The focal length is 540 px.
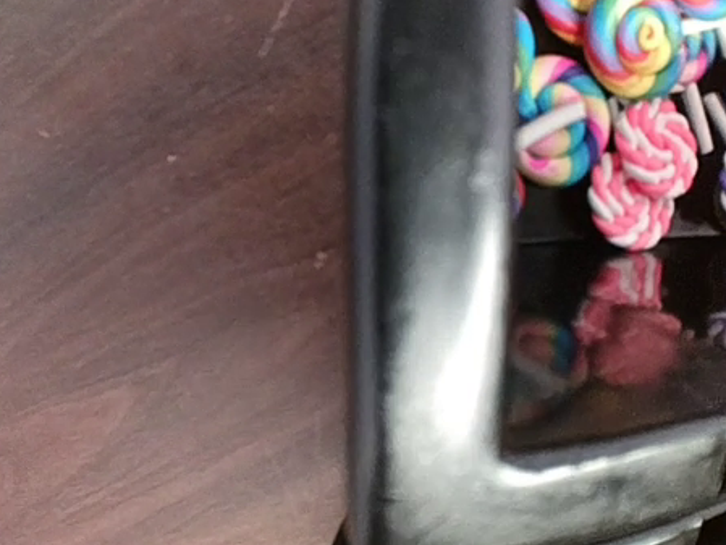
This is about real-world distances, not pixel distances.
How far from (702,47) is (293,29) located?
10.3 centimetres

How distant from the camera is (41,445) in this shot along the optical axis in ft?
0.55

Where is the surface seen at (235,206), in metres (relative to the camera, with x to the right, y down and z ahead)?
(-0.035, -0.018, 0.144)

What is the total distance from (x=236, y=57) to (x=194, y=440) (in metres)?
0.12

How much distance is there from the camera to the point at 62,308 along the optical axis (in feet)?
0.51

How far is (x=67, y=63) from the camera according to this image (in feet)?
0.45

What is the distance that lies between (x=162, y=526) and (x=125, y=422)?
0.140ft

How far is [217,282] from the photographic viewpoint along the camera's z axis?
5.86 inches

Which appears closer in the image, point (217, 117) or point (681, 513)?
point (681, 513)

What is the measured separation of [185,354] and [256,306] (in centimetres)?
2.8

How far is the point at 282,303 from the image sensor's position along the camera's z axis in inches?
5.87

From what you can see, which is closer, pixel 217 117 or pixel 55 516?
pixel 217 117

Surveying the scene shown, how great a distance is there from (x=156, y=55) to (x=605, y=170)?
121 mm

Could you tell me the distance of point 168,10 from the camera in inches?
5.20

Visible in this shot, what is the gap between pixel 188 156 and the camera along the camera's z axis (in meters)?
0.14

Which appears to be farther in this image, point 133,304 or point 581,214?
point 133,304

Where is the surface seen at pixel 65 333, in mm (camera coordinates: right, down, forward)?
(-95, 20, 157)

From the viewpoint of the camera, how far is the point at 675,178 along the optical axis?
0.11 meters

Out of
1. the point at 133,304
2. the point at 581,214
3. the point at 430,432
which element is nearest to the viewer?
the point at 430,432

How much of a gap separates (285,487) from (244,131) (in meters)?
0.11

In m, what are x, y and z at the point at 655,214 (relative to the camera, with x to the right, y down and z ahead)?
(0.071, -0.014, 0.119)

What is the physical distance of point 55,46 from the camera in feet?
0.45

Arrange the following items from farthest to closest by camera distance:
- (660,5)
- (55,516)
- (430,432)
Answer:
(55,516) → (660,5) → (430,432)
